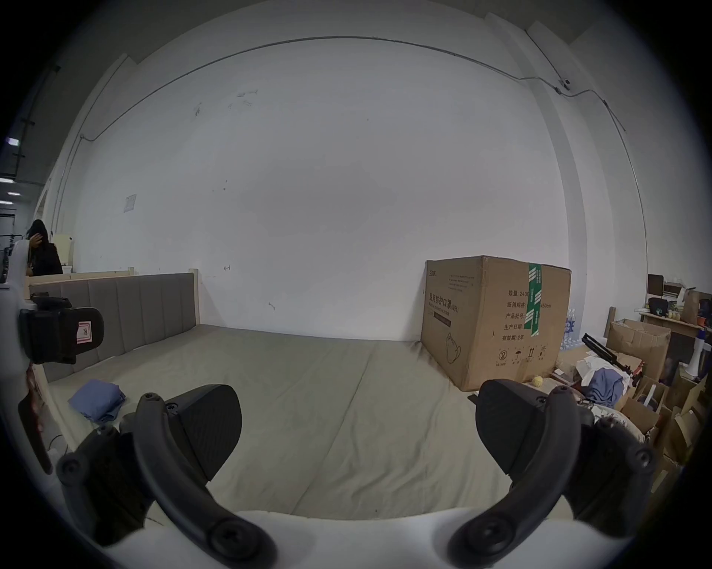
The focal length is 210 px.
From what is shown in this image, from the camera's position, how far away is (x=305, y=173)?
1.20m

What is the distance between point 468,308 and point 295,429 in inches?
27.31

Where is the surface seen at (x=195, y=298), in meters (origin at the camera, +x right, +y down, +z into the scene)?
(-1.119, 0.094, 1.199)

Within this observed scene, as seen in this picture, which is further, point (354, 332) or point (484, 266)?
point (354, 332)

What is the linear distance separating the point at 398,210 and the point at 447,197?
35.7cm

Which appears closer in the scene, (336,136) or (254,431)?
(254,431)

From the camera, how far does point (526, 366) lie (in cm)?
64.3

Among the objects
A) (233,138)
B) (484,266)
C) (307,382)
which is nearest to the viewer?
(484,266)

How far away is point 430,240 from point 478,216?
41.7 cm

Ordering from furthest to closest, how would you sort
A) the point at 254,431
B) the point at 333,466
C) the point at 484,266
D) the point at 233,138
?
the point at 233,138 → the point at 484,266 → the point at 254,431 → the point at 333,466

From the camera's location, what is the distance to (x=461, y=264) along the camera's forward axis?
78.6cm

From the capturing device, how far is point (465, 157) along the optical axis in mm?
1198

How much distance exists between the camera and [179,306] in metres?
1.02

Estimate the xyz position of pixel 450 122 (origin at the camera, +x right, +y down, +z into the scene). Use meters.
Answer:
(0.716, -1.226, 1.174)

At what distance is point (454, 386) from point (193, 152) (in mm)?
2306

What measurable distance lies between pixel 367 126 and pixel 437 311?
1.28 m

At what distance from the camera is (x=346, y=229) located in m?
1.23

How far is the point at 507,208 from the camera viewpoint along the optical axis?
1226 millimetres

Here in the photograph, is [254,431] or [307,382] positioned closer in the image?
[254,431]

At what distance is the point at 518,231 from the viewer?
1241 mm

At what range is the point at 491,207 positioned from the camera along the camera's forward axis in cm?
122.6

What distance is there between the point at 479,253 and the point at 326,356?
1.15 metres

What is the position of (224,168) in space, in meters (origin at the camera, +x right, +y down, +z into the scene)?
(-0.949, -0.842, 1.179)
